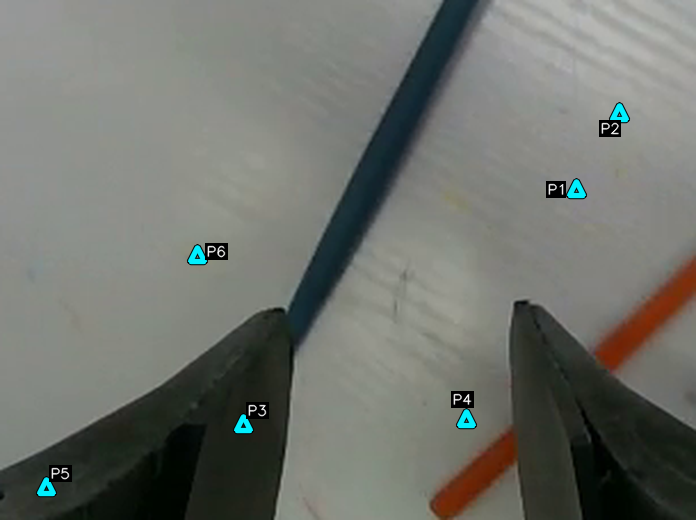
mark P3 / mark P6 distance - 130 millimeters
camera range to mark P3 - 105 millimeters
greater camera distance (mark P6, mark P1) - mark P6
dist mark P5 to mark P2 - 150 millimeters
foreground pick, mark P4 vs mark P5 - mark P5
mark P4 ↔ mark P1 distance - 60 millimeters
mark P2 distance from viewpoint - 193 millimeters
